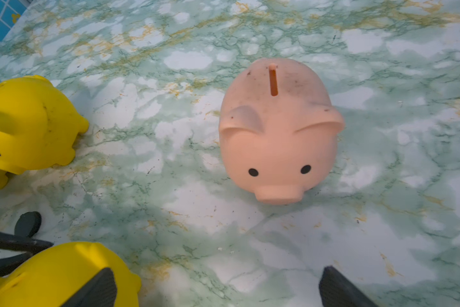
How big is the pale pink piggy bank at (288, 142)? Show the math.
True size ≈ 10.2 cm
Endpoints: (233, 81), (322, 180)
Apparent size = √((322 - 233)² + (180 - 81)²) = 133 px
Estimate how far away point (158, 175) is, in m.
0.27
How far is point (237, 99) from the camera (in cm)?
16.9
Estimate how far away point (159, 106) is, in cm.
31.7
